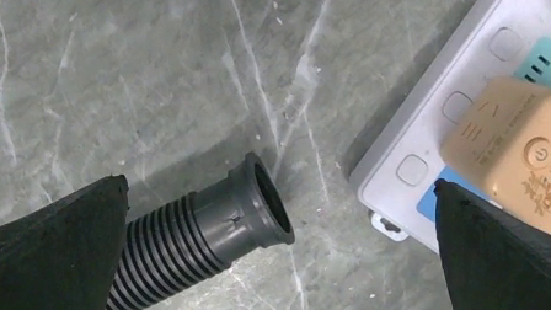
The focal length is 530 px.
On which side of the white power strip @ (518, 27) do the gripper's jaws appear in the photo, left or right? Format: JSON
Answer:
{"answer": "left"}
Would the fingertips overshoot the white power strip @ (518, 27) if the gripper advanced 80 mm? Format: JSON
Answer:
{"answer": false}
